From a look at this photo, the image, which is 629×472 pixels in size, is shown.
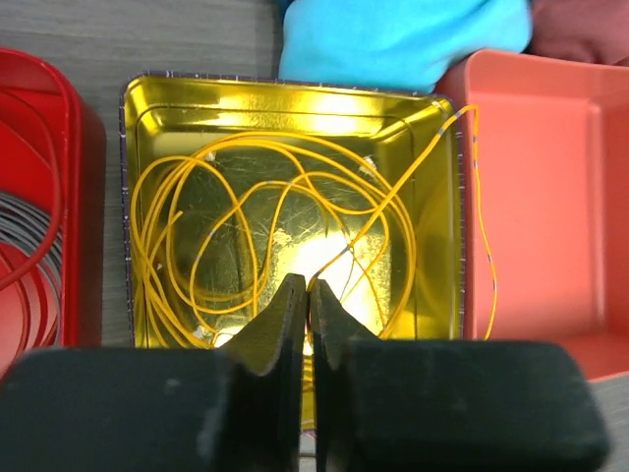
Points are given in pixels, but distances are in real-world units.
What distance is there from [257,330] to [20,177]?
17.9cm

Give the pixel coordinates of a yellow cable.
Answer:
(273, 219)

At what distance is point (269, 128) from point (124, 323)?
0.454ft

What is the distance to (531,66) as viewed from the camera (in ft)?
0.75

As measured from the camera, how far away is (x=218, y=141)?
0.22 metres

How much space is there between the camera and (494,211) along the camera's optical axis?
0.934 ft

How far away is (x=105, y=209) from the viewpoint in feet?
0.68

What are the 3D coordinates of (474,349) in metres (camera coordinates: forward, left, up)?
(0.034, -0.014, -0.010)

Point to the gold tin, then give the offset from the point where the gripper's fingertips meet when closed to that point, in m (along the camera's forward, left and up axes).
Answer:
(148, 109), offset (0.047, 0.082, 0.084)

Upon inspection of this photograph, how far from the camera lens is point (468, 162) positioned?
0.685 feet

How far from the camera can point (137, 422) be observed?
3.0 cm

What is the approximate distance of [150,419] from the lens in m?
0.03

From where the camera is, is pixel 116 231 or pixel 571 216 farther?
pixel 571 216

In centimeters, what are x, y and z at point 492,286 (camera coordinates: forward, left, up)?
(28.6, -13.2, -3.6)

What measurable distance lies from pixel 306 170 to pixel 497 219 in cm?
15.2

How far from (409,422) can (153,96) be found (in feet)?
0.63

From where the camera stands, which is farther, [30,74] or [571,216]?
[571,216]

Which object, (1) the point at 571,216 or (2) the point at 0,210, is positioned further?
(1) the point at 571,216

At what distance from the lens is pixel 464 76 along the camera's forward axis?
0.677 ft
